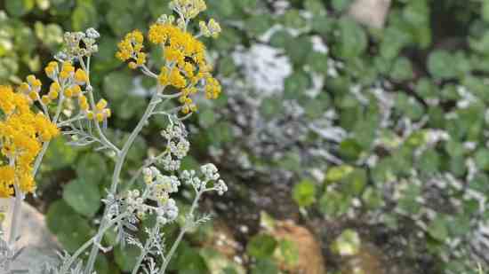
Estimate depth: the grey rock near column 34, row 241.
1163 millimetres
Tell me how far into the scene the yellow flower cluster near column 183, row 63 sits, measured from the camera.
812 millimetres
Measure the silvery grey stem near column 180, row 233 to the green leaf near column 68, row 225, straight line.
379 millimetres
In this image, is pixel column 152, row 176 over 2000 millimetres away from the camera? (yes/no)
No
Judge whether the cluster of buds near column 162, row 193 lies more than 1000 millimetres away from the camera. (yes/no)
No
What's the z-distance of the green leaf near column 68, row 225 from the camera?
1200 millimetres
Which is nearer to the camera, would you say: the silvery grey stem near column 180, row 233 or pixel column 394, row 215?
The silvery grey stem near column 180, row 233
